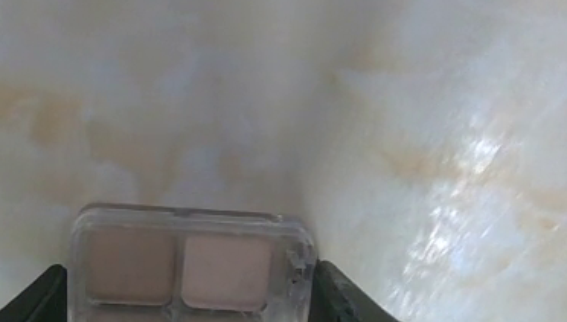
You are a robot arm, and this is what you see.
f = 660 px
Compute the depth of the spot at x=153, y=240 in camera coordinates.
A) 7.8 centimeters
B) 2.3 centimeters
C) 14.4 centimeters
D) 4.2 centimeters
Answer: C
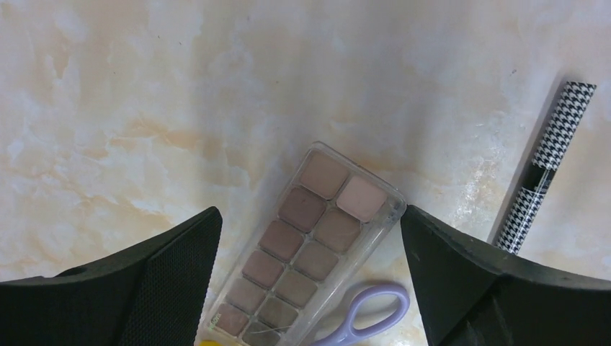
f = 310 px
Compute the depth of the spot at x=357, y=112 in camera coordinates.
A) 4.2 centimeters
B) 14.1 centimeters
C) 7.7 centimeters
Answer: B
